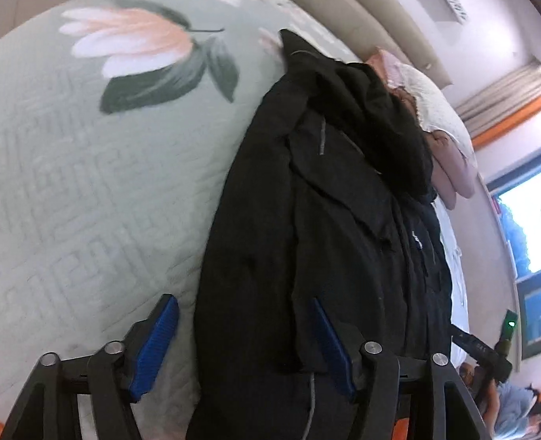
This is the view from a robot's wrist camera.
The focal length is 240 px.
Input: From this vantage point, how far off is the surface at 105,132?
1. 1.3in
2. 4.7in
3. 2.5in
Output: 2. 4.7in
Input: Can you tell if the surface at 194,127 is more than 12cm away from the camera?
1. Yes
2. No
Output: 1. Yes
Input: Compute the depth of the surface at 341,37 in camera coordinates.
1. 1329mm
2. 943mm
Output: 1. 1329mm
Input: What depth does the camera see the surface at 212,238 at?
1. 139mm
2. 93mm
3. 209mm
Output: 1. 139mm
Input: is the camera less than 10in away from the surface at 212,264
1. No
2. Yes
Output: 2. Yes
